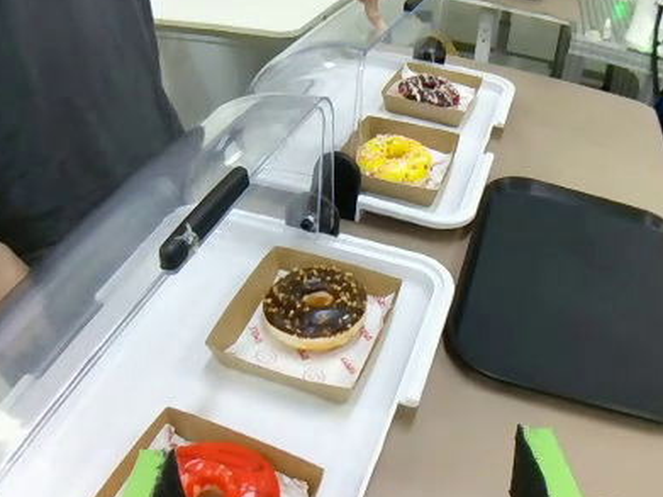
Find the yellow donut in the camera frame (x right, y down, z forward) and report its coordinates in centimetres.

[10.5, -13.4, 73.7]

